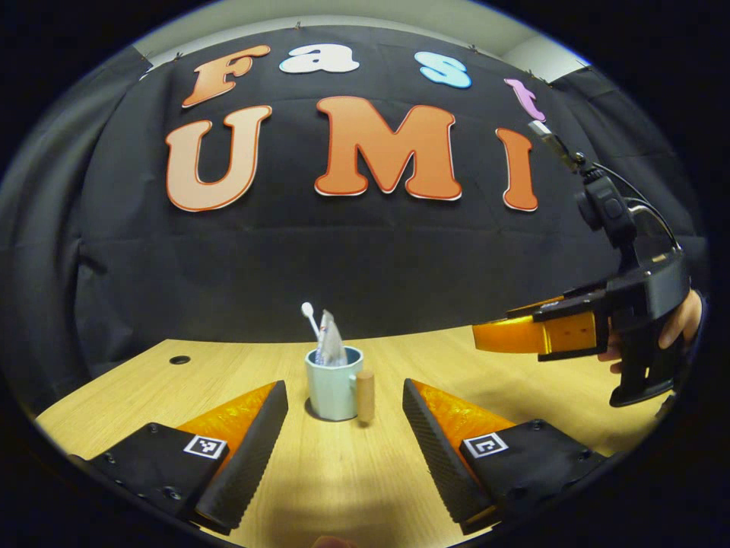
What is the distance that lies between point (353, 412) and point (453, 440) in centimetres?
27.6

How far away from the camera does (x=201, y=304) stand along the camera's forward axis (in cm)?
53.8

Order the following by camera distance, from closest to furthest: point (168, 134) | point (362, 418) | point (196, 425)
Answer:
point (196, 425) < point (362, 418) < point (168, 134)

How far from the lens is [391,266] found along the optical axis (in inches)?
23.91

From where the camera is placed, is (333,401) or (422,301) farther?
(422,301)

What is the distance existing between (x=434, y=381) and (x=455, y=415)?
1.178 ft

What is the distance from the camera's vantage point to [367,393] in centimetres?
27.0

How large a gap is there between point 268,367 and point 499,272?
69.1cm

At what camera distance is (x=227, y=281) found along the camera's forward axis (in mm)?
539

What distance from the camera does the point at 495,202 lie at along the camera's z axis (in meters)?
0.61

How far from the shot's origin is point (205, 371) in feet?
1.32

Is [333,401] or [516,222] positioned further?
[516,222]

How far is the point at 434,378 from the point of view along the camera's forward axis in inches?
16.62

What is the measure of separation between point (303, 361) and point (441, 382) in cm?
29.9

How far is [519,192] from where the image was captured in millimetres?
621

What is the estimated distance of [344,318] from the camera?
61.6cm

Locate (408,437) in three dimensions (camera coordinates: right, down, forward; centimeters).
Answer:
(6.5, 24.9, 25.6)

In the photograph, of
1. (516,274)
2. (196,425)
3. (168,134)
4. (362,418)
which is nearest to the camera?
(196,425)

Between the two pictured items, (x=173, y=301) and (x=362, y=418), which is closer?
(x=362, y=418)

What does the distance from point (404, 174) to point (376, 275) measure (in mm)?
300

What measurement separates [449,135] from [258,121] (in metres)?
0.51

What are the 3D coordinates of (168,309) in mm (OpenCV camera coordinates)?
(-556, 111, 520)

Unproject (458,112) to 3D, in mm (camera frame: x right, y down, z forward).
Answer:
(292, -544, 531)
